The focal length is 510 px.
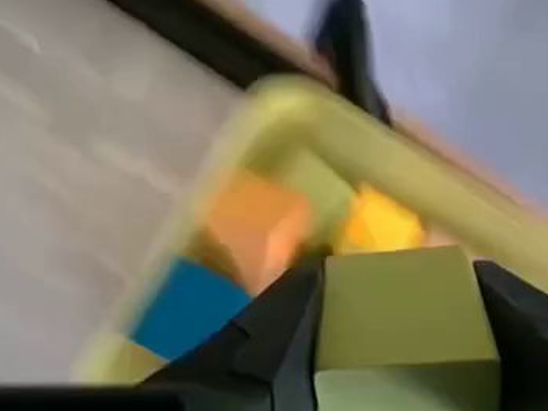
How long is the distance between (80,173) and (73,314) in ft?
0.195

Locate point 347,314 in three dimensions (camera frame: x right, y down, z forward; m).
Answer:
(0.013, 0.019, 0.089)

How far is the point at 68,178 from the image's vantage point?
0.231 m

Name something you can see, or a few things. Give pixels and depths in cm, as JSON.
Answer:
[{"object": "green block", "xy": [401, 333], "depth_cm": 8.3}]

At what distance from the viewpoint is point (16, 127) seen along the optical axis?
0.764 feet

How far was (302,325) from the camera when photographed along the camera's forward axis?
0.246 ft

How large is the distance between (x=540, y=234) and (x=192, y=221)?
0.125m

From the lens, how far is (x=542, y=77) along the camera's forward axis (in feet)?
4.003

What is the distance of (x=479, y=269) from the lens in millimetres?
94

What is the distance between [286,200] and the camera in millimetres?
183

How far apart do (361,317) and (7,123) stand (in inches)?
7.90

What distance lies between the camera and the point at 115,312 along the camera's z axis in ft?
0.731

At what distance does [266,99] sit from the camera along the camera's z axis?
0.172 metres

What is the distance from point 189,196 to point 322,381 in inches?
6.41

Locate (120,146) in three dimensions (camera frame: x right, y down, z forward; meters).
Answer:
(-0.066, -0.026, 0.235)

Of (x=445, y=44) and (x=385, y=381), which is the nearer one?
(x=385, y=381)

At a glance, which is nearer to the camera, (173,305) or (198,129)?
(173,305)
